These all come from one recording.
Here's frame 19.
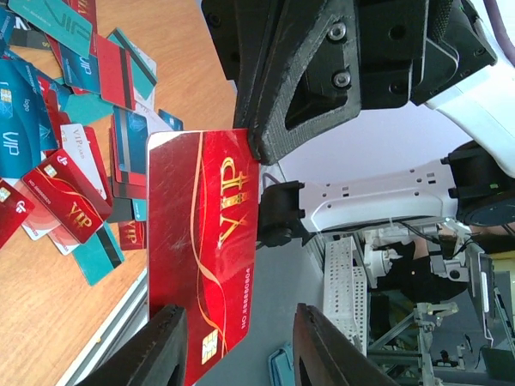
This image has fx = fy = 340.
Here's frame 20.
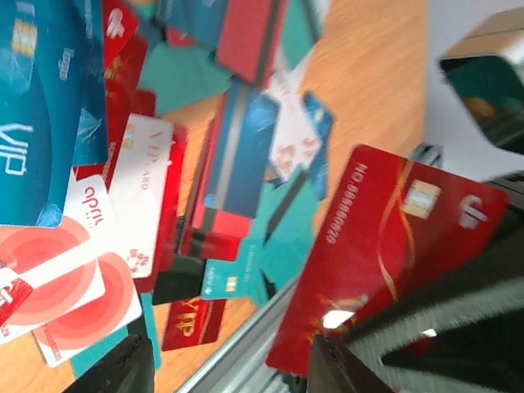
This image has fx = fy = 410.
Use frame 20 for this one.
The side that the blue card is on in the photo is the left.
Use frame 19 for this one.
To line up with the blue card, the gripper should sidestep left.
